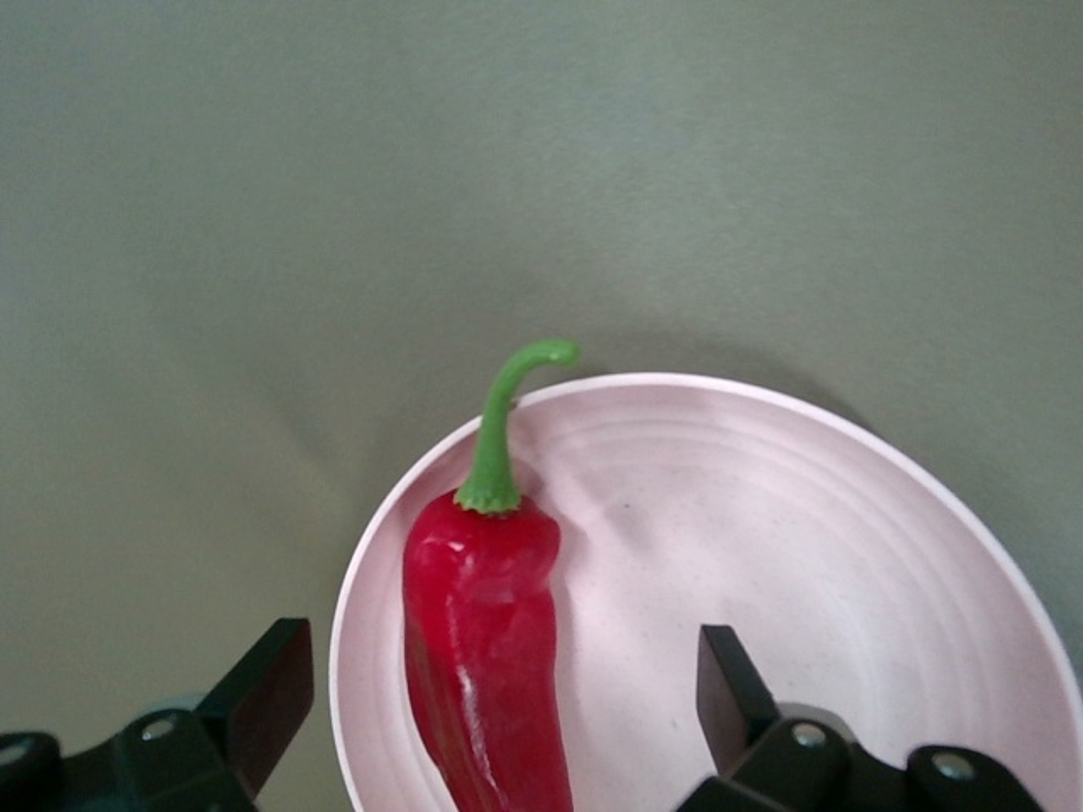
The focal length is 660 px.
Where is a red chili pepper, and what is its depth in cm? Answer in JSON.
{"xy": [483, 650], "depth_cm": 17.0}
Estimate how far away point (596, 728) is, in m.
0.202
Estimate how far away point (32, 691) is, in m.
0.281
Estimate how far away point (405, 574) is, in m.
0.176
